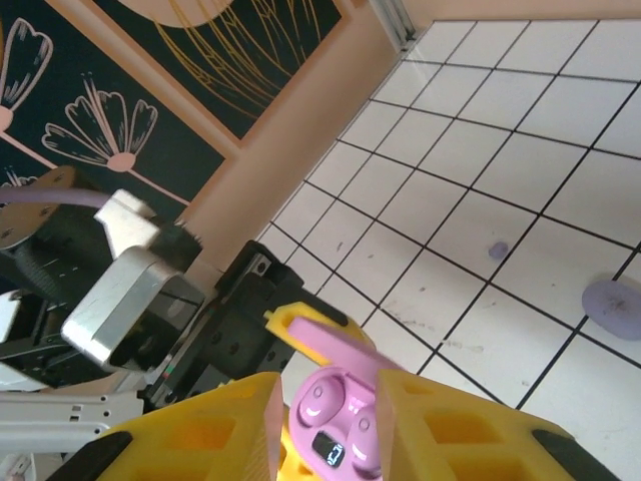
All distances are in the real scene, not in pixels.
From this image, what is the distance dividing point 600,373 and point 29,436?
541 mm

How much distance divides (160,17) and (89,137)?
21.0 centimetres

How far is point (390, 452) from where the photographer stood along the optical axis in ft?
0.25

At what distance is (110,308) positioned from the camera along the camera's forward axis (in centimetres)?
13.9

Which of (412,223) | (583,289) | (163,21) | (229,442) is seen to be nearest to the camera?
(229,442)

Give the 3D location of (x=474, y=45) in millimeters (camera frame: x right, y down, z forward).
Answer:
(260, -336, 662)

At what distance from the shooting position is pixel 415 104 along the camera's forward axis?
675 millimetres

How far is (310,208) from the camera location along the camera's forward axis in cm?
69.6

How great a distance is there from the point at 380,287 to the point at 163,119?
44.1 cm

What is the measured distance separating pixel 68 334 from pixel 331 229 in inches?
20.38

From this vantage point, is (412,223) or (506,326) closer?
(506,326)

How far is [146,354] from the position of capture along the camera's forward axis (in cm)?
15.5

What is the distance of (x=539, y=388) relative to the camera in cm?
37.4

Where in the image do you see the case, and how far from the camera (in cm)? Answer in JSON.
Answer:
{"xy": [340, 426], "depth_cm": 15.4}

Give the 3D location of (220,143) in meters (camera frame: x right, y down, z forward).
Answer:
(-0.179, -0.182, 0.713)

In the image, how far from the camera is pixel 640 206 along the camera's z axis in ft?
1.32

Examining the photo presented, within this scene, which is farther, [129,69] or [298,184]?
[298,184]

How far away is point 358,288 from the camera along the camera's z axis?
55.5 cm
